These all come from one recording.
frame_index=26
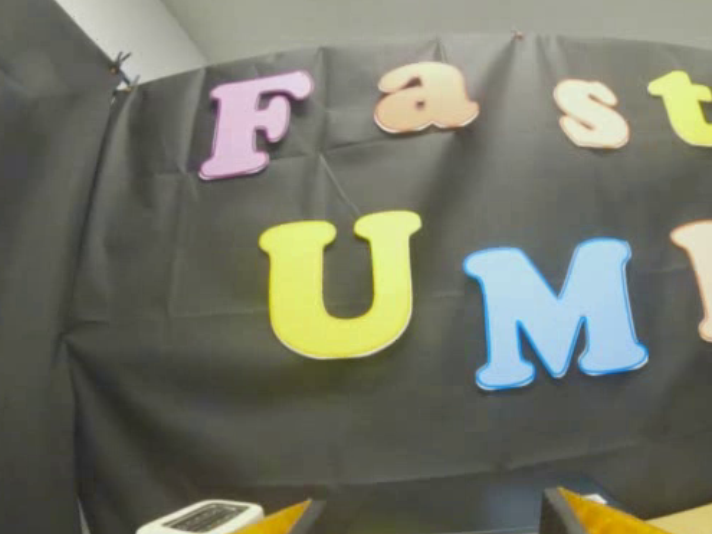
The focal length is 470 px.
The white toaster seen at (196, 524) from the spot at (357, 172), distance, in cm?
91.0

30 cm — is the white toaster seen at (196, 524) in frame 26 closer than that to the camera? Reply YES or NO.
NO.

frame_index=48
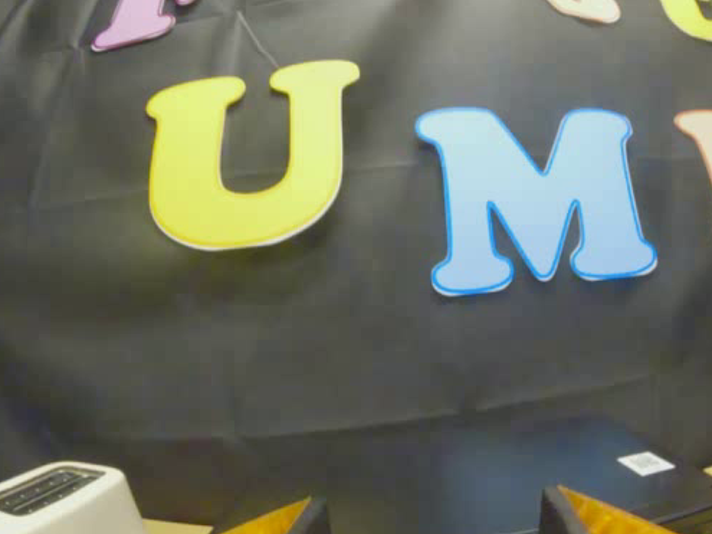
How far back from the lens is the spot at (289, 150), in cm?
67.4

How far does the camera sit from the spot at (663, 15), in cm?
72.4

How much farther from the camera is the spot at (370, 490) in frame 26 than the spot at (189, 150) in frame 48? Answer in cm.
15.3

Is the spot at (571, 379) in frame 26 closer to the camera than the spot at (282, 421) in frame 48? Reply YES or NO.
NO.

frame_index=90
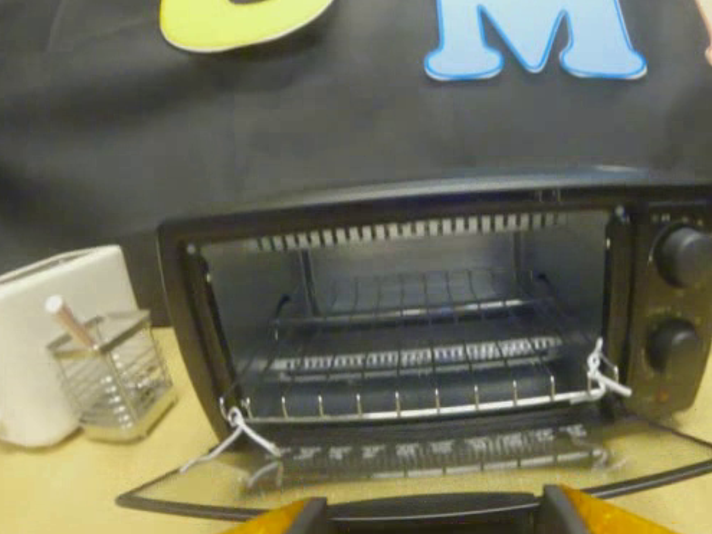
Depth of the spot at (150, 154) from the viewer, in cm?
64.5

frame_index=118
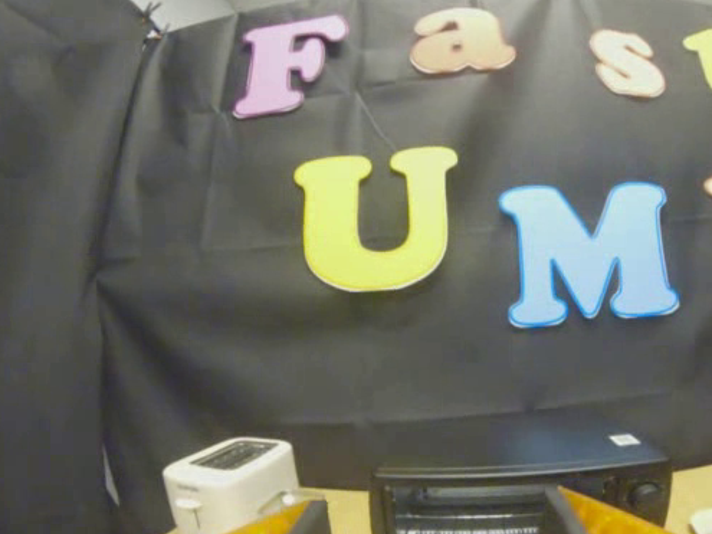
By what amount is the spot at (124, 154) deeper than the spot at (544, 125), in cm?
15.3

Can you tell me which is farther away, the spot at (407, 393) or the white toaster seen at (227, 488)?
spot at (407, 393)

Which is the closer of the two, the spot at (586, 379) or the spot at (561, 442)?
spot at (561, 442)

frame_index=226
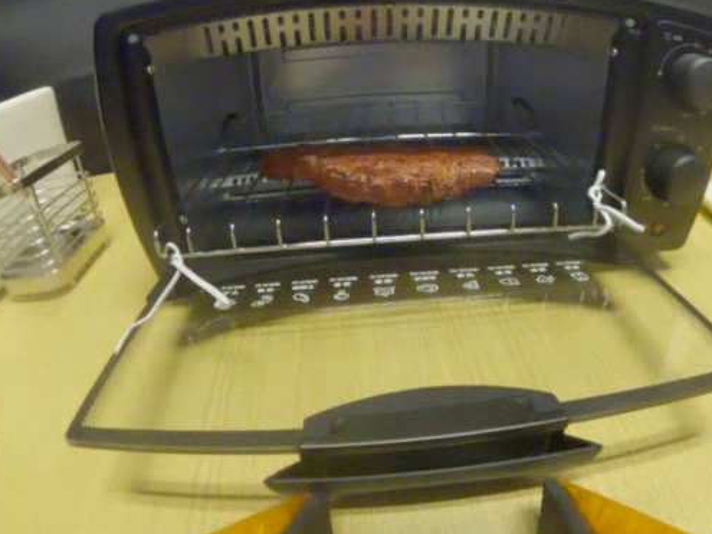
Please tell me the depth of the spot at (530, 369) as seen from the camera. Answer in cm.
20.3

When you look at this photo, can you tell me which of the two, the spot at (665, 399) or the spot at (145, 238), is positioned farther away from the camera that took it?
spot at (145, 238)

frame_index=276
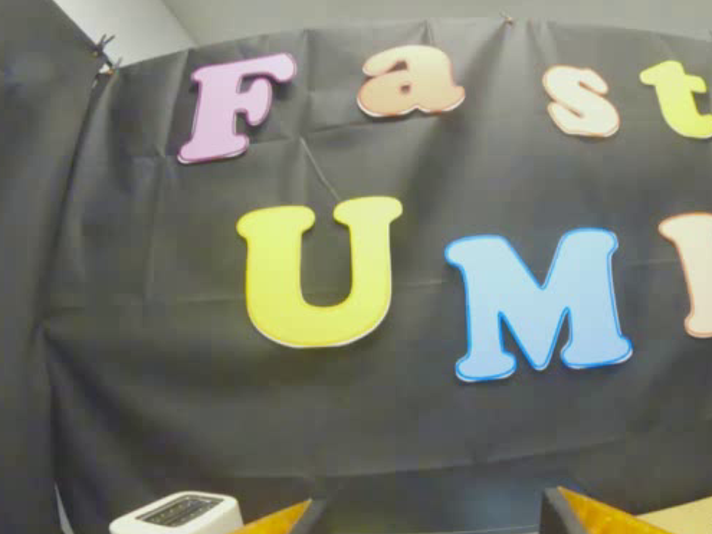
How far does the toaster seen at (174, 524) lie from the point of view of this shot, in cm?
53.1

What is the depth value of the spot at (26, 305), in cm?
85.6

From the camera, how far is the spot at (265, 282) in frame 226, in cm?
27.4

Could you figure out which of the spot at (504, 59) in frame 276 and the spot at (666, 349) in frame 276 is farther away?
spot at (504, 59) in frame 276

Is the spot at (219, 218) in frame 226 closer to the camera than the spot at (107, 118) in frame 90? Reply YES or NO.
YES.

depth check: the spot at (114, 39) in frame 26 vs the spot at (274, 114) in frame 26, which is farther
spot at (114, 39) in frame 26

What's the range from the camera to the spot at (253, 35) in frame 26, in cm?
226.3

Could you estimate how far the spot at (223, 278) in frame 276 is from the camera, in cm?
96.5

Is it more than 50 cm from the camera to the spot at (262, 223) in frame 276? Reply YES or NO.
YES.

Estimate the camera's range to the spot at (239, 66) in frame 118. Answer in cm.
119.2

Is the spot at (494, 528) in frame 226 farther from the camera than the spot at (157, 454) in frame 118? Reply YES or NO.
NO.

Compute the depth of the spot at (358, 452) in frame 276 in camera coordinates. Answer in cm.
83.0

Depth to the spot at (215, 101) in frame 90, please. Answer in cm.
62.6

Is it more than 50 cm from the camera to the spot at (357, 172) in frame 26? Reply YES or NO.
YES.

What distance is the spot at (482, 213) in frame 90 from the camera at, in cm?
23.8

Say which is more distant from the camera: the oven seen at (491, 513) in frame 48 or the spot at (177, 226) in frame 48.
spot at (177, 226) in frame 48

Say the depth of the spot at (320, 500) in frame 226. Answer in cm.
13.7

